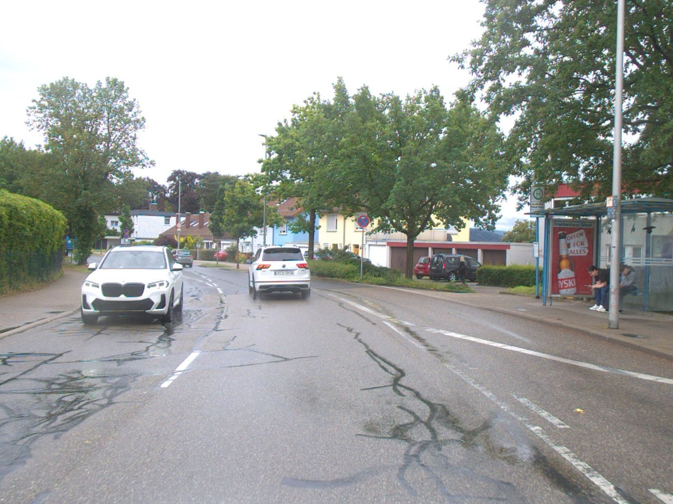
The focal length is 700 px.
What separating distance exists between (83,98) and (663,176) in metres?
38.5

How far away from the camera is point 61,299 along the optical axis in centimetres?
2168

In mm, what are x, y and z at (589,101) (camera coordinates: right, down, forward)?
(6616, -3752, 18096)

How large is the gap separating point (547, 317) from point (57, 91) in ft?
132

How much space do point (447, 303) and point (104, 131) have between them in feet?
112

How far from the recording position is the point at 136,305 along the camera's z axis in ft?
50.8

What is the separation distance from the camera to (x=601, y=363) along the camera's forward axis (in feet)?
31.1

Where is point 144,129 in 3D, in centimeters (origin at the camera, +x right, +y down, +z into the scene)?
(-1397, -848, 5133)

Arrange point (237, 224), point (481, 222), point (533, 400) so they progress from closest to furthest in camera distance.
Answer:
point (533, 400)
point (481, 222)
point (237, 224)

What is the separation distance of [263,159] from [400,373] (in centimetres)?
3890

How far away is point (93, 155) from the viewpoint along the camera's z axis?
4474 cm

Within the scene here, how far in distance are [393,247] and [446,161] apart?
2295 cm

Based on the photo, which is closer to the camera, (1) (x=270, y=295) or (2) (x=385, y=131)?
(1) (x=270, y=295)

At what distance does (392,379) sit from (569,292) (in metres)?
11.5

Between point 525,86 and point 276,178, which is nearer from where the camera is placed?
point 525,86

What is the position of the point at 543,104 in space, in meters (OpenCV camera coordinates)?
(5.74, -3.90, 19.20)

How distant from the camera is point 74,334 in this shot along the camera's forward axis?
13.9 metres

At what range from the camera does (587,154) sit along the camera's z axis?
21.7m

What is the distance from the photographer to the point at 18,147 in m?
55.9

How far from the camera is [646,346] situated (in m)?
10.4

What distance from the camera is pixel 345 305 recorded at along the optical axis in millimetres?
19205

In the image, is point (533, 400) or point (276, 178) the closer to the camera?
point (533, 400)

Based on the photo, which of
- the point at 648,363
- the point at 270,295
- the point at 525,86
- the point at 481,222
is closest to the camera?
the point at 648,363
